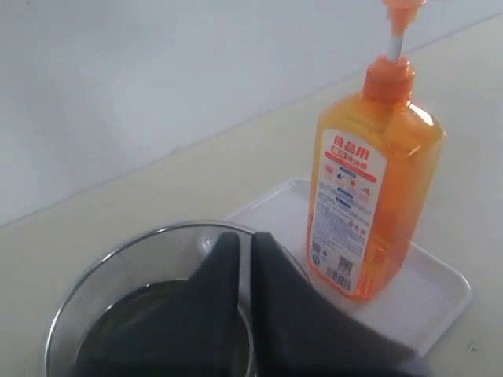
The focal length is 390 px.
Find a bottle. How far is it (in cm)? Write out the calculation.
Position in the image: (378, 147)
Edges: (317, 126), (435, 164)
Apparent span = √((435 − 317)² + (164 − 126)²) = 124 px
Physical span ≈ 9.9 cm
Distance = focal length × physical span / apparent span = 390 × 9.9 / 124 = 31.1 cm
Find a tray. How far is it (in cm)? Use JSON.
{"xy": [423, 300], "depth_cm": 39.8}
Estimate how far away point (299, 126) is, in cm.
68.1
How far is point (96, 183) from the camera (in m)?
0.569
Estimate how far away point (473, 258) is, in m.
0.434
